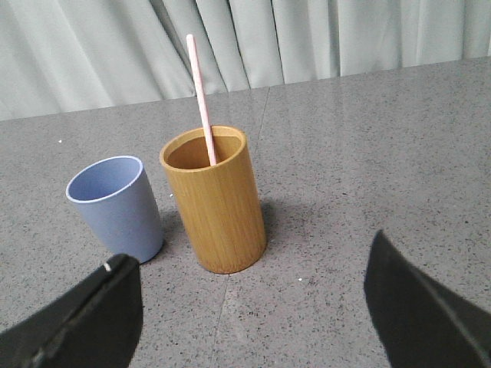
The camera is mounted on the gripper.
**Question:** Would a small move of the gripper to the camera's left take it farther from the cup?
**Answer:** no

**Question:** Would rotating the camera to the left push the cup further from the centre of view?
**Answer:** no

